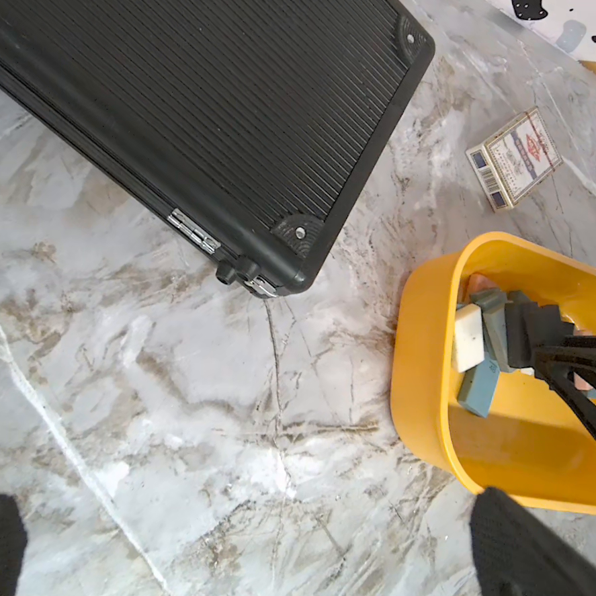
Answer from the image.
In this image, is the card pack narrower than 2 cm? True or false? false
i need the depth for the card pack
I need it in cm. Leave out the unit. 39.6
